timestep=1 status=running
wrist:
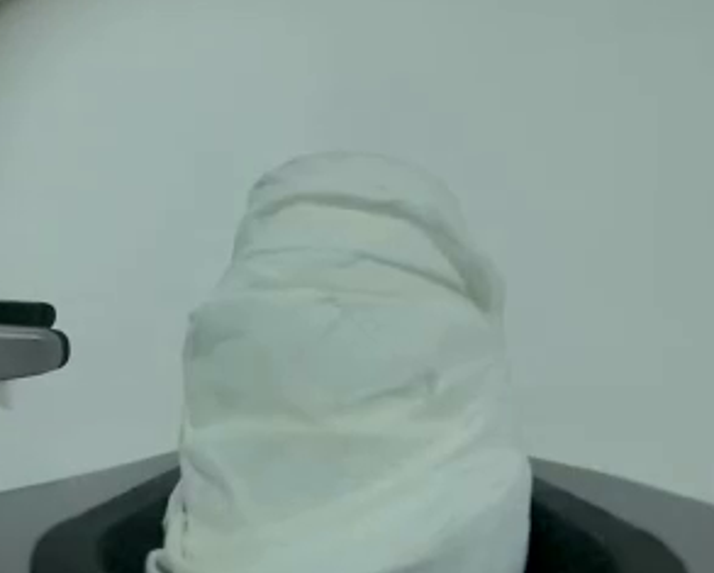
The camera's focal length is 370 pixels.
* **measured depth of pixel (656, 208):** 21.6 in
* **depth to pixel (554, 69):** 22.9 in
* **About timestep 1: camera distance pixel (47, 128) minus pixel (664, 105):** 12.3 in
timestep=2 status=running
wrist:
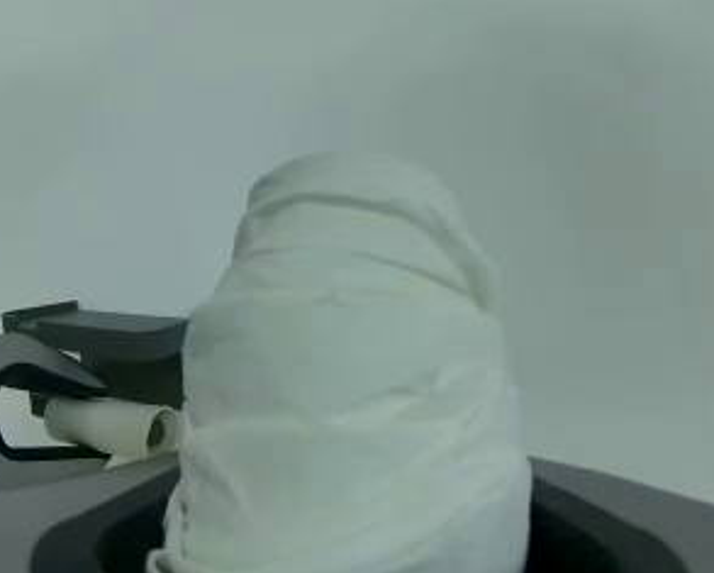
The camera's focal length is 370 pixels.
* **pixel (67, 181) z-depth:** 12.2 in
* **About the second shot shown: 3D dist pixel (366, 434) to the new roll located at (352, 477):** 0.3 in
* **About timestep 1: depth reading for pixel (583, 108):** 22.5 in
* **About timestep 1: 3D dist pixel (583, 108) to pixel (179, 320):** 35.5 in
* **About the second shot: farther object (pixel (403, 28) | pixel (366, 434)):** Pixel (403, 28)
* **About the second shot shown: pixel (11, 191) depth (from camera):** 12.7 in
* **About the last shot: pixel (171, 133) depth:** 11.5 in
